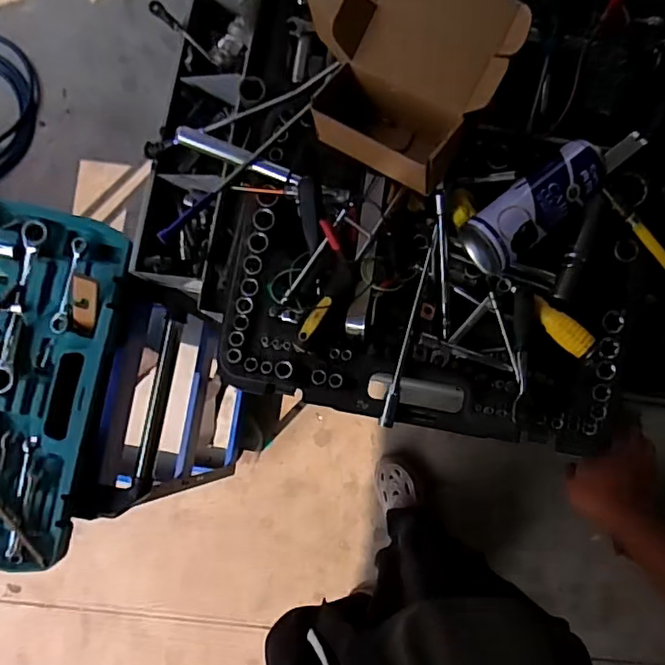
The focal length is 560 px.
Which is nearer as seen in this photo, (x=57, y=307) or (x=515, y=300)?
(x=515, y=300)

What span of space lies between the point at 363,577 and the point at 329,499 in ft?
0.718

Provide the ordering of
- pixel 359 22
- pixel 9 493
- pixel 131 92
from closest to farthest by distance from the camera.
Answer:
pixel 359 22
pixel 9 493
pixel 131 92

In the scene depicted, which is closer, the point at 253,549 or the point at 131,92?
the point at 253,549

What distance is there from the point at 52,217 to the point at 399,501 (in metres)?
0.935

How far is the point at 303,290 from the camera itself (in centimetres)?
64.8

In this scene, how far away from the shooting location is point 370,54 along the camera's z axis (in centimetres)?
59.3

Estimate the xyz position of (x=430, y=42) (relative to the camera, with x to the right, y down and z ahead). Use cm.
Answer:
(9.9, -27.9, 57.6)

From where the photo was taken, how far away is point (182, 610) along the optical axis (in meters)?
1.406

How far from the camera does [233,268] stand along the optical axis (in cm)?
68.4

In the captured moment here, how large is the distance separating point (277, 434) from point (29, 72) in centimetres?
114.0

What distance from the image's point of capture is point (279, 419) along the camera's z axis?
1.450 m

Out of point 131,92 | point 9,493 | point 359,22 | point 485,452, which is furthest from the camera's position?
point 131,92

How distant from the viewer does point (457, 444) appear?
140.5 cm

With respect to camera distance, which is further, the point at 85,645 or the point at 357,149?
the point at 85,645

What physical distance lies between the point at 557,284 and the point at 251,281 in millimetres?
344

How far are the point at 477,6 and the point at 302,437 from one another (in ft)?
3.561

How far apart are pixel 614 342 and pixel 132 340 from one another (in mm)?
637

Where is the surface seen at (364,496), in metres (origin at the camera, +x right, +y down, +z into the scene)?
(0.084, 0.427, 1.407)

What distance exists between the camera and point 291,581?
1.393 m

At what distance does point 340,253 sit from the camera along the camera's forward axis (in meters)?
0.626

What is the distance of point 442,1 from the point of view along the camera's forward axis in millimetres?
563

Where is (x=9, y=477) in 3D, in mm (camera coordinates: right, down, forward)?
(-414, 192, 757)
